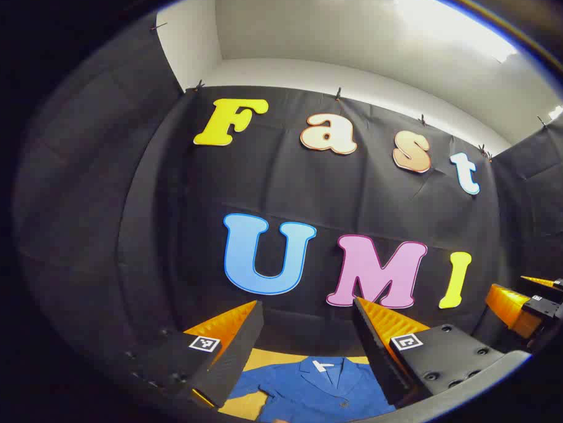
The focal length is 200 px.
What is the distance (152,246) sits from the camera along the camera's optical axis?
645 millimetres

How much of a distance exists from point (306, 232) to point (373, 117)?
657 millimetres

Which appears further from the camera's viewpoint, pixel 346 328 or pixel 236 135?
pixel 236 135

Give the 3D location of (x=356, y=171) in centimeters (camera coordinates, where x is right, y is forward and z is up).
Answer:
(26.1, 64.3, 16.1)

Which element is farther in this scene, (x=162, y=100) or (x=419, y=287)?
(x=162, y=100)

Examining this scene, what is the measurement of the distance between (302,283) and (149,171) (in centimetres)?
78.1

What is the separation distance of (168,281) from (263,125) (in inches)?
31.03

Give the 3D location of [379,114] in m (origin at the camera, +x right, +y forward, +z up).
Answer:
(0.436, 0.720, 0.519)

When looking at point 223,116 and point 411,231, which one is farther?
point 223,116

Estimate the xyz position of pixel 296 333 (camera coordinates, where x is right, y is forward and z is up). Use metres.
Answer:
(0.038, 0.560, -0.481)

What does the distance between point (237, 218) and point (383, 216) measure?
1.589 feet

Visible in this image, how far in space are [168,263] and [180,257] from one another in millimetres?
74

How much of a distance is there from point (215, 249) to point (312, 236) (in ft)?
1.089

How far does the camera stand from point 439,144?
0.658 meters

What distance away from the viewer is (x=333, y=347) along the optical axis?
0.532 m

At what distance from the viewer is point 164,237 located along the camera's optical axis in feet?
2.183

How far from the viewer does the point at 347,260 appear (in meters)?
0.574

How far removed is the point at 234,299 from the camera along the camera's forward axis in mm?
602

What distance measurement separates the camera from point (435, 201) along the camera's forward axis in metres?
0.581

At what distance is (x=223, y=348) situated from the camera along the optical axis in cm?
6.8

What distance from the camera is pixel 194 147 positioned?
0.716 meters
